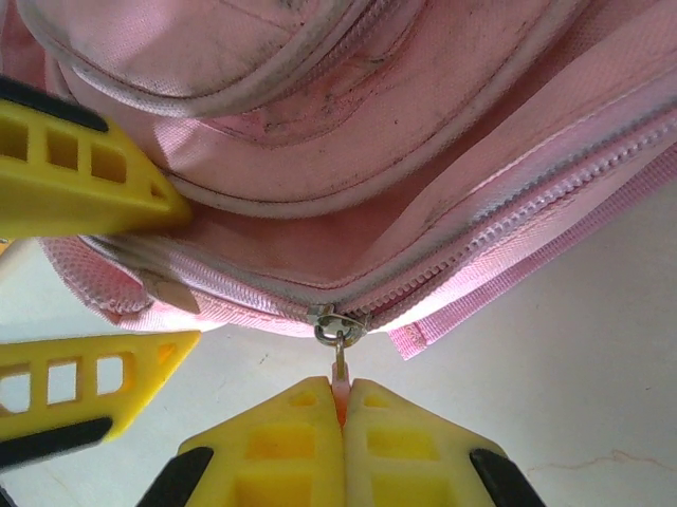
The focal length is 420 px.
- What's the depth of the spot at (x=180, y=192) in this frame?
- about 135 millimetres
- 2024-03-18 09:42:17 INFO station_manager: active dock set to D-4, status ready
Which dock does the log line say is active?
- D-4
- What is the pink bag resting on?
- A pale, off-white surface
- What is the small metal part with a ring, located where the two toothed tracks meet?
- A zipper slider
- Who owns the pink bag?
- The photo doesn't show who owns it, so I can't tell.
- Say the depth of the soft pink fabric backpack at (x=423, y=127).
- about 115 millimetres
